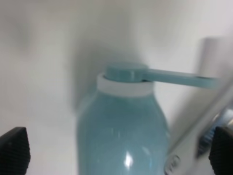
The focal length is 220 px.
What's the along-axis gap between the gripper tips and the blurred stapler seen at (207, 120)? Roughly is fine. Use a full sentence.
Moving straight along its axis, the tool tip reaches the level of the blurred stapler seen at (207, 120) after 3 inches.
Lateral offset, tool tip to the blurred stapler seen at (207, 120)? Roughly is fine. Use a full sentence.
The left/right gap between the gripper fingers and the blurred stapler seen at (207, 120) measures 3 inches right.
